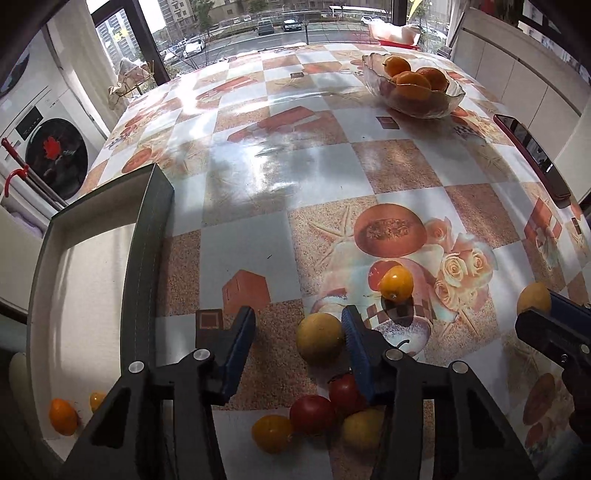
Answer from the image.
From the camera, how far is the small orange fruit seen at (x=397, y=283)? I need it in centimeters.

The small orange fruit seen at (x=397, y=283) sits about 11.4 cm away.

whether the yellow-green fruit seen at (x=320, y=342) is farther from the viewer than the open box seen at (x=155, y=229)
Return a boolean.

false

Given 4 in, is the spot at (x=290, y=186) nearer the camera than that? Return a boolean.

false

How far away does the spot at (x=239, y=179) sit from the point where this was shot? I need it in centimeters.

Maybe 17.8 cm.

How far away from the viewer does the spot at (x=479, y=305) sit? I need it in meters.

Approximately 0.116 m.

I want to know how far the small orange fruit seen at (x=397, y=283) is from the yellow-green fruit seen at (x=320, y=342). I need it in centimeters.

Approximately 5.2 cm.

